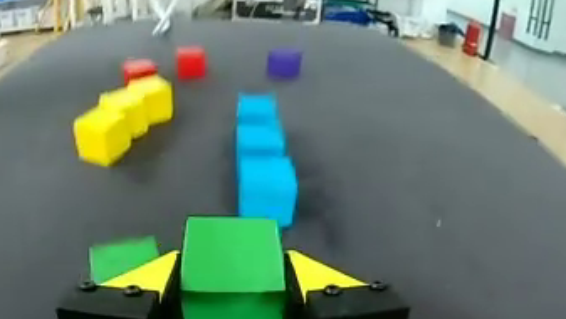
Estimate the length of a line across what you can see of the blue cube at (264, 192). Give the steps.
Physical size ~ 3.1 cm
Endpoints: (239, 192), (296, 192)
Size in pixels = 296 - 239 = 57 px
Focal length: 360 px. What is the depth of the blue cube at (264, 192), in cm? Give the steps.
Distance = focal length * physical size / size in pixels = 360 * 3.1 / 57 = 19.6 cm
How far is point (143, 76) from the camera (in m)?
0.35
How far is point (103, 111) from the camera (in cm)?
26.1
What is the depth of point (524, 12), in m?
2.98
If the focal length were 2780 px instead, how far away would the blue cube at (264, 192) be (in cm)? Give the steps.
Distance = focal length * physical size / size in pixels = 2780 * 3.1 / 57 = 151.2 cm
